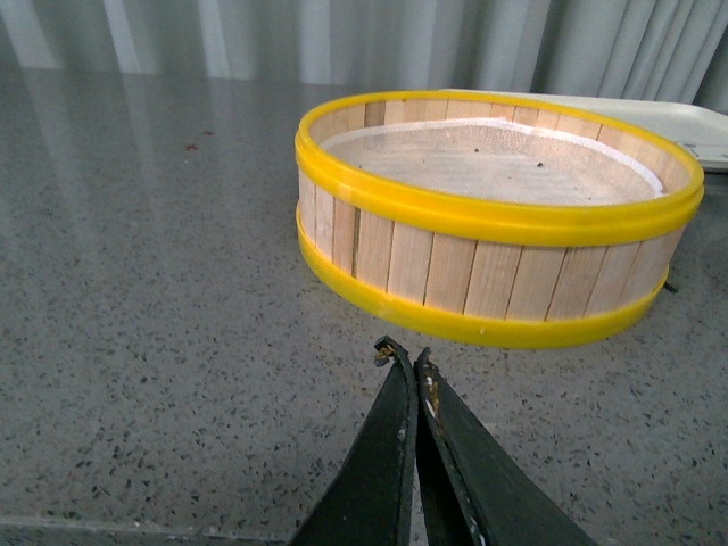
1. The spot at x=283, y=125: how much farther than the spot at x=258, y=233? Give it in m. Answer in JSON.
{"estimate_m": 0.212}
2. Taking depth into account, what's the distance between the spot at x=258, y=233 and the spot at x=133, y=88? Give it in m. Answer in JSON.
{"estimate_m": 0.484}
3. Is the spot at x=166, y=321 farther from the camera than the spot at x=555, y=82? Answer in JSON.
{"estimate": false}
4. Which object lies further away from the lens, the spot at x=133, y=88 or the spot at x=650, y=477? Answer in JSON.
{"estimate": "spot at x=133, y=88"}
